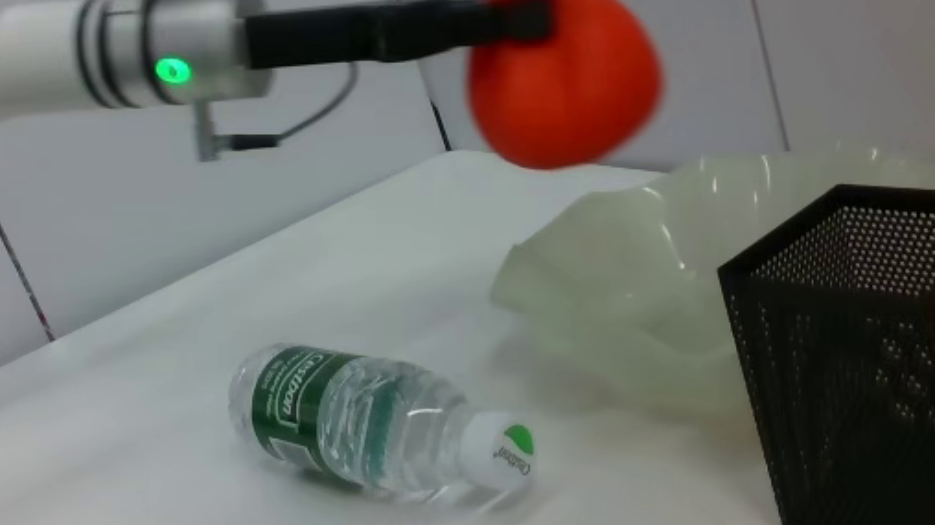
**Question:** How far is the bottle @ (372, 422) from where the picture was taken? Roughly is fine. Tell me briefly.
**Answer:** The camera is 504 mm from the bottle @ (372, 422).

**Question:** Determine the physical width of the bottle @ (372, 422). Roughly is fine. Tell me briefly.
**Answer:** 59 mm wide.

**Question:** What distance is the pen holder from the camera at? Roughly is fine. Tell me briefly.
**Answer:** I'd estimate 337 mm.

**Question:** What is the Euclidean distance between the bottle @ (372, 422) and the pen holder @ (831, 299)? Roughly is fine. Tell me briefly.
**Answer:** 225 mm

